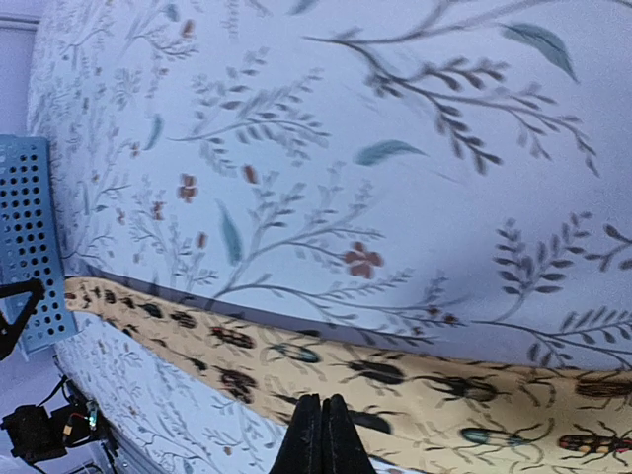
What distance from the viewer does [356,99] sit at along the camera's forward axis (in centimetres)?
11.2

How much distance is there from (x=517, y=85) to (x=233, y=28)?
129 millimetres

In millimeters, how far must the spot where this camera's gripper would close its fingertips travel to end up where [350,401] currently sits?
34

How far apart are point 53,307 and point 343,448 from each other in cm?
42.9

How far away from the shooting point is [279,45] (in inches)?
4.98

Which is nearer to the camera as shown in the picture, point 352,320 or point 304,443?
point 304,443

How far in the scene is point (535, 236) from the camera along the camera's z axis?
0.087m

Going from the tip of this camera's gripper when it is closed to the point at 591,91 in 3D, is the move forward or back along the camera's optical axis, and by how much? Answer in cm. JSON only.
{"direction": "back", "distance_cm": 2.3}

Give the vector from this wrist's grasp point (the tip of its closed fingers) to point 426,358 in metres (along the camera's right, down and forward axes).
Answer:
(0.036, -0.009, 0.015)

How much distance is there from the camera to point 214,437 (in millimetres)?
199

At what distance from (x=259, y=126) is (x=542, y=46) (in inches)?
4.44

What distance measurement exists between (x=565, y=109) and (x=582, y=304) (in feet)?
0.195

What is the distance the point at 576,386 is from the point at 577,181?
62 mm

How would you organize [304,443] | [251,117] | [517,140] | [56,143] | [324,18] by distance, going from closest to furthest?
[304,443], [517,140], [324,18], [251,117], [56,143]

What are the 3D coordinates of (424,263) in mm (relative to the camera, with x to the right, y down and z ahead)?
(35, 9, 108)

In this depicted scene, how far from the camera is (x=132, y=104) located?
197 millimetres

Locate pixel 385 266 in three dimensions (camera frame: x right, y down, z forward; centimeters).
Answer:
(2.4, 1.1, 11.6)

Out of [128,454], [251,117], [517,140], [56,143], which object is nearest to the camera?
[517,140]

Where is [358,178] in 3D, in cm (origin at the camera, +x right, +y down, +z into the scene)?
(1.4, -2.0, 11.7)

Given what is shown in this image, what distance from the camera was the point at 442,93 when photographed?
3.78 inches

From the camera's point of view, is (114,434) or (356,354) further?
(114,434)

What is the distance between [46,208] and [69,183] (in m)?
0.094

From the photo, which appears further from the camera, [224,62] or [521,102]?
[224,62]

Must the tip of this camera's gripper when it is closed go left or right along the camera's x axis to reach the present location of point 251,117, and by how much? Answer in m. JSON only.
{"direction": "left", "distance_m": 0.030}

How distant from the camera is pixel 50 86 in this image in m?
0.336

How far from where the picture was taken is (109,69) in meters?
0.218

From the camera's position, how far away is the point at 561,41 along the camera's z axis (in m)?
0.072
